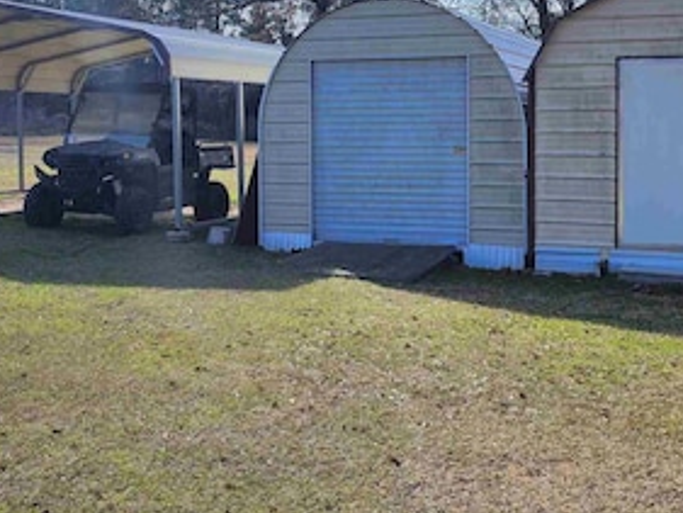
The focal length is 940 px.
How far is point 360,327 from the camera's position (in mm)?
7003

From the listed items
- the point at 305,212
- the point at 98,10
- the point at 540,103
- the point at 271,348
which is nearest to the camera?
the point at 271,348

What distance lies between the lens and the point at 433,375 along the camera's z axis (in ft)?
19.0

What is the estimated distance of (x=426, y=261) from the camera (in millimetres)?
9564

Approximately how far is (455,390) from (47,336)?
3.02m

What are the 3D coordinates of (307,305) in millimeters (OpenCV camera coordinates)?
(-270, 385, 7804)

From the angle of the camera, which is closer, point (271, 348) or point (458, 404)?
point (458, 404)

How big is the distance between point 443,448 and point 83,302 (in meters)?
4.38

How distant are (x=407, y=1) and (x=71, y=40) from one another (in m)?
7.62

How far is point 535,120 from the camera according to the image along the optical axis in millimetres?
9287

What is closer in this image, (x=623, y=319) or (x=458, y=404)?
(x=458, y=404)

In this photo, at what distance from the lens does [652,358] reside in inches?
241

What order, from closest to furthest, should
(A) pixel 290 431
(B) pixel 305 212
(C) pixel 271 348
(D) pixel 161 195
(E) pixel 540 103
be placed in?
(A) pixel 290 431, (C) pixel 271 348, (E) pixel 540 103, (B) pixel 305 212, (D) pixel 161 195

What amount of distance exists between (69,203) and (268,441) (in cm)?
884

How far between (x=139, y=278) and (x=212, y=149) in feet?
16.5

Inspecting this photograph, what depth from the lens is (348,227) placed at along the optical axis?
10.8 meters

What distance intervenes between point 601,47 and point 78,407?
6095 millimetres

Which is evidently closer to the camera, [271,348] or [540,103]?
[271,348]

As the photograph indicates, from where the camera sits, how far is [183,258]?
10447 millimetres

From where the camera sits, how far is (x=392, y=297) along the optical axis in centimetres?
825

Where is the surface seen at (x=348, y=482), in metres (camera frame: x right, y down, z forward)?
(0.04, 0.96, 4.13)

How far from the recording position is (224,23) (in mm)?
29683

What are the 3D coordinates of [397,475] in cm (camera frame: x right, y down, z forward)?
(25, 95, 422)
